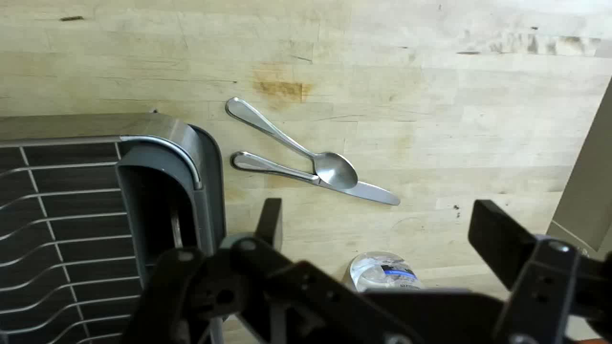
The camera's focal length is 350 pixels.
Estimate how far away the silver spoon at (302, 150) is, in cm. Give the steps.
Actual size ≈ 20.2 cm
Edges: (225, 104), (356, 183)
Size in the image = √((356 - 225)² + (183 - 104)²) = 153 px
Depth = focal length · actual size / size in the image = 350 · 20.2 / 153 = 46.2 cm
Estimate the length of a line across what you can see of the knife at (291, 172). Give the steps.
Actual size ≈ 24.9 cm
Edges: (230, 157), (399, 199)
Size in the image = √((399 - 230)² + (199 - 157)²) = 174 px
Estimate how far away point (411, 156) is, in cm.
48.8
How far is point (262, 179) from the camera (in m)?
0.461
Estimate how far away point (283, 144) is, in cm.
44.5
